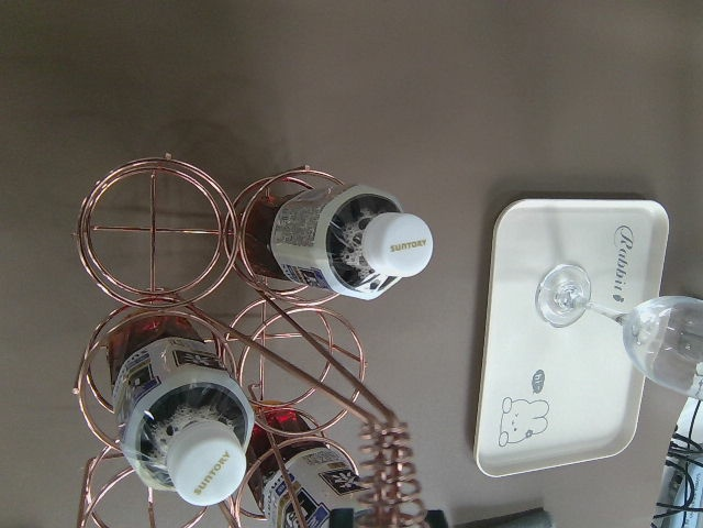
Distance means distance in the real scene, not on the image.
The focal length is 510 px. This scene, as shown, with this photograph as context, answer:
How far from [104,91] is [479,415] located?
46.2cm

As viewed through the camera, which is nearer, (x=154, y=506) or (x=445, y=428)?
(x=154, y=506)

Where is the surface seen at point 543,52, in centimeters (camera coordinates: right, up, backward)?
(18.3, 20.5, -48.8)

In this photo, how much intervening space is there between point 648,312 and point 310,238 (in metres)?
0.300

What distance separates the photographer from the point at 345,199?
0.286 m

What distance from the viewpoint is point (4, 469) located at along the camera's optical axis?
41.6 centimetres

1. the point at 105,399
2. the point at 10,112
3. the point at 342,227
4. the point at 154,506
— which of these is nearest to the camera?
the point at 342,227

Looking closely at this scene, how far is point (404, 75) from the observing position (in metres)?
0.451

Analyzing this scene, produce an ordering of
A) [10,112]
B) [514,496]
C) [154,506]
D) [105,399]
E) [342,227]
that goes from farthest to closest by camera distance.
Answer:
1. [514,496]
2. [154,506]
3. [105,399]
4. [10,112]
5. [342,227]

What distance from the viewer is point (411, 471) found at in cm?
28.8

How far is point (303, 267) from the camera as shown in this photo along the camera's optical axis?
0.311m

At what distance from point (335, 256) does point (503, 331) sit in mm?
316

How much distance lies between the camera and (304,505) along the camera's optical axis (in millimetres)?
308

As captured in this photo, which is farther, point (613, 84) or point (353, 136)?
point (613, 84)

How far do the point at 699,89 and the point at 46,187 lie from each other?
645mm

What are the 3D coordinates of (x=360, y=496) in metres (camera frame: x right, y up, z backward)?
(0.005, -0.130, -0.289)

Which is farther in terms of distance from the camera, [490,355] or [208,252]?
[490,355]

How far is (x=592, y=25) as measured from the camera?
1.635 ft

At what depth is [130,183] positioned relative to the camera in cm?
40.1

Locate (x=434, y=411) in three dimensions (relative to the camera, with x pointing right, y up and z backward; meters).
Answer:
(0.086, -0.151, -0.534)

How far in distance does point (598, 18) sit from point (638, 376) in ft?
1.323

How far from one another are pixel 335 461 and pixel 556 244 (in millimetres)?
337

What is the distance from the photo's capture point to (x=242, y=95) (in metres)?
0.414
